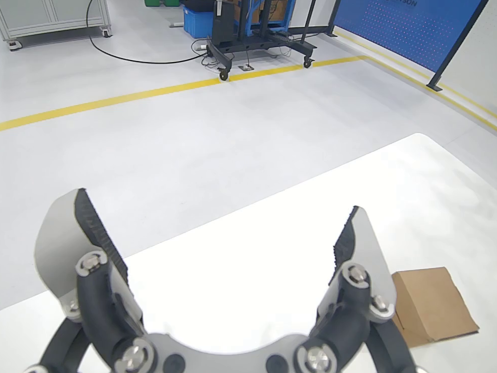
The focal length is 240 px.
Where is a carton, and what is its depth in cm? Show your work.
Position in the image: (434, 307)
Endpoints: (424, 269), (440, 341)
Size in the image = sqrt((440 - 424)**2 + (341 - 269)**2) = 74 px
Real size ~ 8.3 cm
Distance = focal length * real size / size in the image = 240 * 8.3 / 74 = 26.9 cm
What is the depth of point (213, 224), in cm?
39.1
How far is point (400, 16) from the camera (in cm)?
256.2
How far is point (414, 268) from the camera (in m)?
0.39
